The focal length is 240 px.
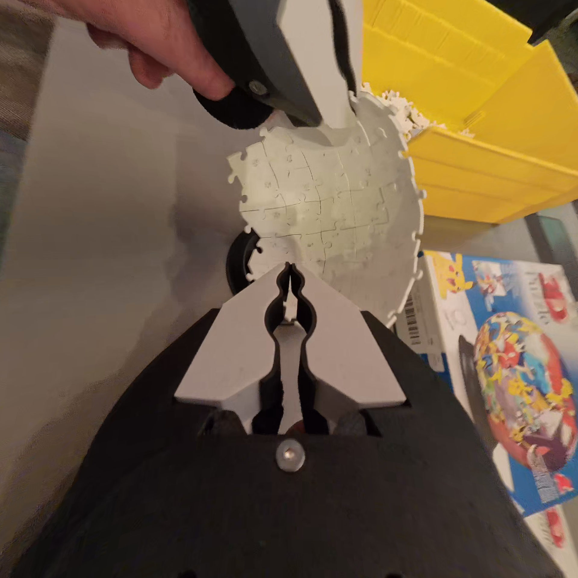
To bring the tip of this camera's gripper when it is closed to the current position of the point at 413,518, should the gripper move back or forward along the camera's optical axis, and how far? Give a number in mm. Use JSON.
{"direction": "back", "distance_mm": 111}

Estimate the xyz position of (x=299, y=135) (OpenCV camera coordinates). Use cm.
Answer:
(0.7, -9.7, 15.3)

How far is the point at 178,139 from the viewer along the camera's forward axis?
203 mm

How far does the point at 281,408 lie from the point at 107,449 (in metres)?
0.134

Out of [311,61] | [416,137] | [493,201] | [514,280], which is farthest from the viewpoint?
[493,201]

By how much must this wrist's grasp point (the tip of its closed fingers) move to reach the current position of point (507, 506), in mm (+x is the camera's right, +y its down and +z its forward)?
(41, 56, -106)

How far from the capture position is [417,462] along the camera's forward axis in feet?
0.160

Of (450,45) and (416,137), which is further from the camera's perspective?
(450,45)

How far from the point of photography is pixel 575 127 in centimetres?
27.7

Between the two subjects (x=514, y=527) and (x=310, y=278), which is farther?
(x=310, y=278)

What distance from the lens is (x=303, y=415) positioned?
176 mm

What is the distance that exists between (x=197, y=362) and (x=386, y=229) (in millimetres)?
144

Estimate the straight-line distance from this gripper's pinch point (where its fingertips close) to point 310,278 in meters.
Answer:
0.039

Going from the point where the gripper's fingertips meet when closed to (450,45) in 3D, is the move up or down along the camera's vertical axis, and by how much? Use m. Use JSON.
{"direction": "up", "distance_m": 0.275}

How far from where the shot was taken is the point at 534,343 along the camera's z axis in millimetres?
216

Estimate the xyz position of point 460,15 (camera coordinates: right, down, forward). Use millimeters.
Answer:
(188, -299, 265)

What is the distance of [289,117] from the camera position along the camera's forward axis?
4.19 inches

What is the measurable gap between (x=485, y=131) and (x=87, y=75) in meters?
0.481

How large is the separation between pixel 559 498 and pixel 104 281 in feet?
1.160

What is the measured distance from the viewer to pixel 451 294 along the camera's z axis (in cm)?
19.8

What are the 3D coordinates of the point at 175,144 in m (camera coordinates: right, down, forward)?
(-0.094, -0.119, 0.200)

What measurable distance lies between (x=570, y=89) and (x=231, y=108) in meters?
0.426

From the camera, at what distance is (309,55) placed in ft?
0.279

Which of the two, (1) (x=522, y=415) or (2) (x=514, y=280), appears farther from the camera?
(2) (x=514, y=280)

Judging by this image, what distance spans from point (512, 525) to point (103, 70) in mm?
327

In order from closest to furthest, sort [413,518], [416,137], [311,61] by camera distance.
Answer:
1. [413,518]
2. [311,61]
3. [416,137]

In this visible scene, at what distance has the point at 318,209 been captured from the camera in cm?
19.2
